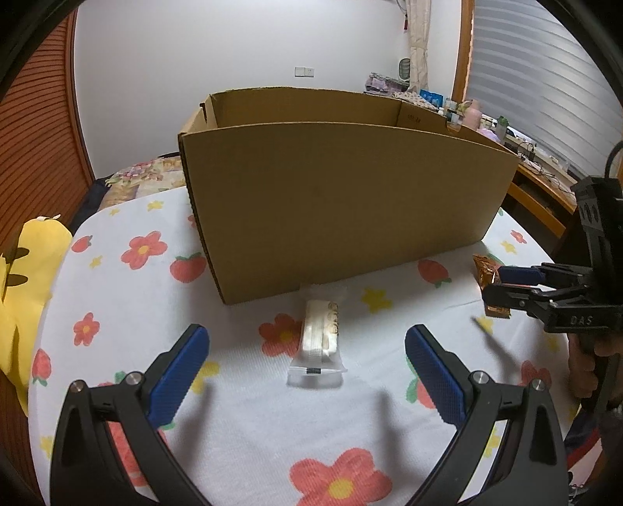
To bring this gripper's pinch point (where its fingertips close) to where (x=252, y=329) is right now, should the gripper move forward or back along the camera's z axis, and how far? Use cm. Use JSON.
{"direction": "forward", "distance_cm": 2.4}

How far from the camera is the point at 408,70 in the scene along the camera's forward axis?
1.59m

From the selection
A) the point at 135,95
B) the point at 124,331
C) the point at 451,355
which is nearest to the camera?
the point at 451,355

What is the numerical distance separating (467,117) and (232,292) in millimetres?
1823

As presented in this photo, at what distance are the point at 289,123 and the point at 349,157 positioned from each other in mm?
36

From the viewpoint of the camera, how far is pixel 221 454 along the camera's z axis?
0.09 m

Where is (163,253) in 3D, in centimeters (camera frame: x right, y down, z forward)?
(-14.0, -0.5, 20.0)

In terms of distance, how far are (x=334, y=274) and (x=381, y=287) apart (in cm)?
4.2

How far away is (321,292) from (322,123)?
0.11m

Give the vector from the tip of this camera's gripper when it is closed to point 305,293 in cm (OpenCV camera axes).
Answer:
(-0.2, -0.9, 4.3)

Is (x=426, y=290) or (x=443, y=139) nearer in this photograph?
(x=443, y=139)

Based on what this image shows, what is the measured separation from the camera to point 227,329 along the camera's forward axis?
152 mm

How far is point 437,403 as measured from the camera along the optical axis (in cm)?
7.0

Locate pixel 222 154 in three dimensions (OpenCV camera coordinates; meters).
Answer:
(-0.037, -0.044, 0.091)

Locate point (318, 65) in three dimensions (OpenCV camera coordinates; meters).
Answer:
(0.079, -1.637, 1.547)

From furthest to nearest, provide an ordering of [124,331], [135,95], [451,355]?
1. [135,95]
2. [124,331]
3. [451,355]

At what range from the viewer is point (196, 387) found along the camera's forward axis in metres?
0.12

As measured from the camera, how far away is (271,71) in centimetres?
147.0

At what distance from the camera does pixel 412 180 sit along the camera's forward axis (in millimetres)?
136

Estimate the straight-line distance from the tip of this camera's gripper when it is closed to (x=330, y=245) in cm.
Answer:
5.2

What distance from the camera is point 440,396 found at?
69 mm

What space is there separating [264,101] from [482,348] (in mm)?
363

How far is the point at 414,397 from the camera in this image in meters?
0.12

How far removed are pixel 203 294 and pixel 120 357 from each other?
3.35 inches

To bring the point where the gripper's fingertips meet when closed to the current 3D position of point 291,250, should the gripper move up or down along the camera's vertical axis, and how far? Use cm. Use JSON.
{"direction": "up", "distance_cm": 4.0}

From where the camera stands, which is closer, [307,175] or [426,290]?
[307,175]

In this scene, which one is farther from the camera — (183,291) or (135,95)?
(135,95)
